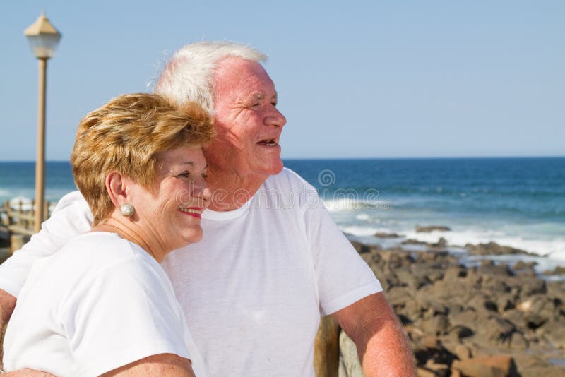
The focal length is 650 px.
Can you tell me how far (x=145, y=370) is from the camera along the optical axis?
1202 millimetres

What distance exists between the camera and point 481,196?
39.8 meters

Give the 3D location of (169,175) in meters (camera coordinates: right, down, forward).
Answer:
(-0.27, -0.03, 1.56)

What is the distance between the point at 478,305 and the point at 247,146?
31.0 ft

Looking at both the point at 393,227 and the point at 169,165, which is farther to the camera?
the point at 393,227

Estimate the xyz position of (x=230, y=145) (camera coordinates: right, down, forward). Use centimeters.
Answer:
(-17, -14, 207)

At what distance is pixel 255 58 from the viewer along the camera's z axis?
2121 mm

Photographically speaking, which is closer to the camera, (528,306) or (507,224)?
(528,306)

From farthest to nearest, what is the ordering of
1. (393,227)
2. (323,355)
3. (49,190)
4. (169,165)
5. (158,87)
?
(49,190)
(393,227)
(323,355)
(158,87)
(169,165)

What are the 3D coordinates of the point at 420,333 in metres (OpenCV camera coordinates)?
(1.85, 1.95, 8.66)

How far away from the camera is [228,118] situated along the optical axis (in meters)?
2.06

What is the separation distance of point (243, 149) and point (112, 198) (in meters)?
0.61

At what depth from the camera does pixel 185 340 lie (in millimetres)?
1380

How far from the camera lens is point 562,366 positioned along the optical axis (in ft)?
24.4

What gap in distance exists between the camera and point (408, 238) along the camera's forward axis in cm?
2264

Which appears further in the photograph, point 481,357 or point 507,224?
point 507,224

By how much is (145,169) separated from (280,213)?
672mm

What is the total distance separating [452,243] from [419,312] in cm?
1133

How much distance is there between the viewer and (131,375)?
3.94ft

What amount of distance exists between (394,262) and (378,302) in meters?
14.3

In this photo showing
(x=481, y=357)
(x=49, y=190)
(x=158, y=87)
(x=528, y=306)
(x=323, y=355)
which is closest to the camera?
(x=158, y=87)

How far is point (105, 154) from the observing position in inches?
59.4

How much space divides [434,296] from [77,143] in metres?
11.1
